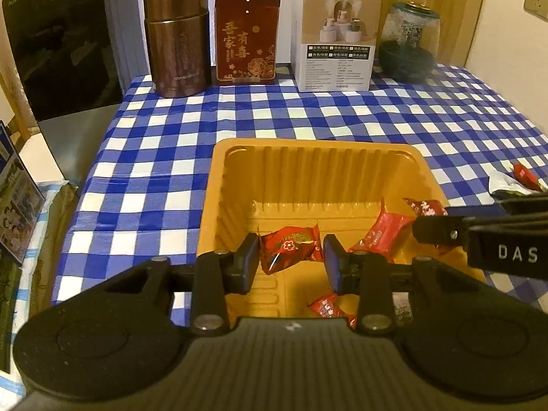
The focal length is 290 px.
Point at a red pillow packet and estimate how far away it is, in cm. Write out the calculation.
Pixel: (286, 246)
Edges: (285, 227), (294, 264)
Size in pixels = sqrt((294 - 285)^2 + (264 - 227)^2) = 38 px
True size ≈ 2.1 cm
Distance from the camera = focal length * true size / size in pixels = 290 * 2.1 / 38 = 16.0 cm
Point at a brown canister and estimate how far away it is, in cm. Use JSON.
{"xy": [177, 30], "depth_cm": 39.2}
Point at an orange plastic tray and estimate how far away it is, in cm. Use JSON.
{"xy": [265, 184], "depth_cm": 29.3}
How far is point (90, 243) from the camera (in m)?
0.238
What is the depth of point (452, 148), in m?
0.402
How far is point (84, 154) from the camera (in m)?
0.666
